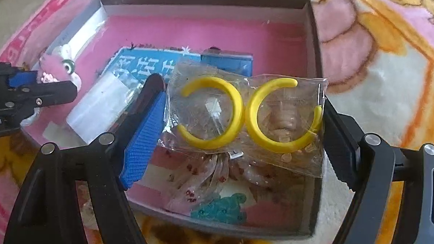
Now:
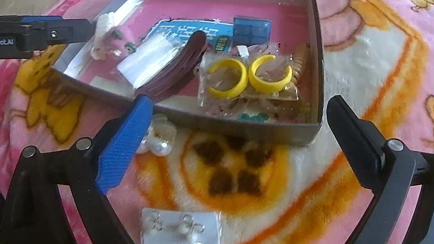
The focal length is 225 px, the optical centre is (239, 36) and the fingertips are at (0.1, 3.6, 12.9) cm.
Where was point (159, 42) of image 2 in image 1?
[111, 83]
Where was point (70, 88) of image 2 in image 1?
[26, 137]
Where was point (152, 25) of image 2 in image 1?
[111, 54]
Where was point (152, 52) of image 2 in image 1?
[104, 97]
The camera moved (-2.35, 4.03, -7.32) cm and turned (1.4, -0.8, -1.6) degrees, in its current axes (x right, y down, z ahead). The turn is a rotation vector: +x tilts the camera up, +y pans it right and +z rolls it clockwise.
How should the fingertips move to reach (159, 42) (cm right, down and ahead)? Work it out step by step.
Match in image 1: (111, 83)
Lens distortion: too large to triangulate
Depth ~ 25.6 cm
Right of the camera ~ -9.5 cm
Down from the camera ~ 0.7 cm
From the fingertips = (right, down, depth) - fingertips = (-9.5, 0.7, 25.6) - (0.1, 3.6, 12.9) = (-9.6, -2.9, 12.7) cm
Between the fingers? no
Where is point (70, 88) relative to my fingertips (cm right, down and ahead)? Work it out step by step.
Match in image 1: (26, 137)
Lens distortion: too large to triangulate
Depth ~ 22.6 cm
Right of the camera ~ -22.0 cm
Down from the camera ~ 6.8 cm
From the fingertips = (right, down, depth) - fingertips = (-22.0, 6.8, 22.6) - (0.1, 3.6, 12.9) = (-22.1, 3.2, 9.7) cm
Between the fingers? no
